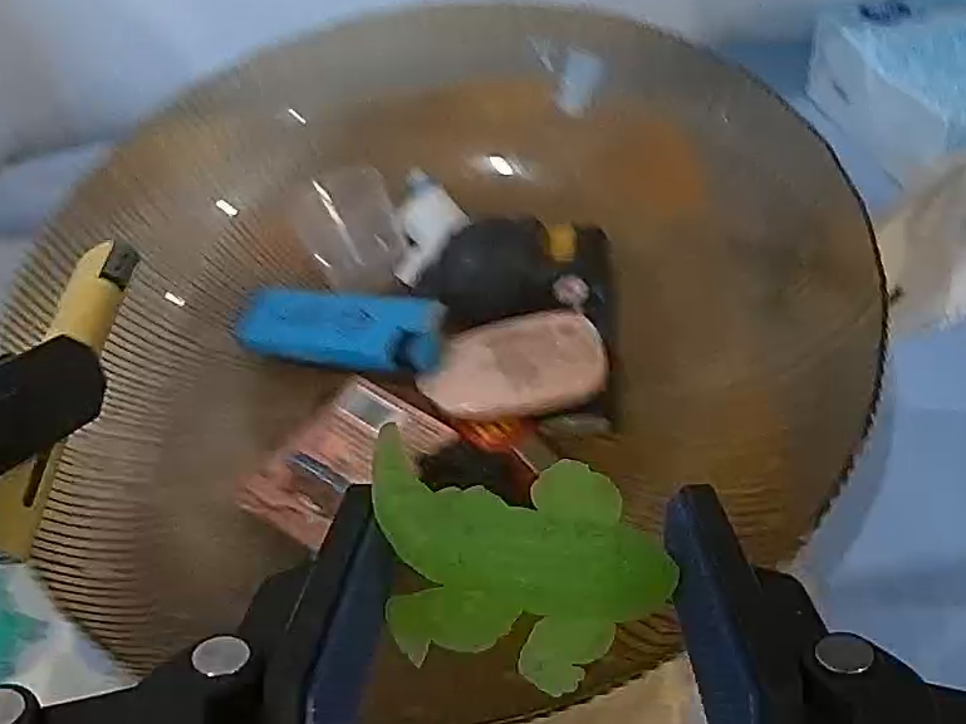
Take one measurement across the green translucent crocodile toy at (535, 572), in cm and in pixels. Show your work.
Real span ≈ 4.1 cm
Edge pixels: (390, 544), (668, 599)
Span in pixels = √((668 - 390)² + (599 - 544)²) = 283 px
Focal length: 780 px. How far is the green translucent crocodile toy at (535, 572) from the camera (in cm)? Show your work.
Distance = focal length × real span / span in pixels = 780 × 4.1 / 283 = 11.3 cm
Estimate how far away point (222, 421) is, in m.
0.26
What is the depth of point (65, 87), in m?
0.38
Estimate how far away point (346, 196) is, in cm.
28.8
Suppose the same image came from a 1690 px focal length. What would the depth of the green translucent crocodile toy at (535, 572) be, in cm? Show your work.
Distance = focal length × real span / span in pixels = 1690 × 4.1 / 283 = 24.5 cm
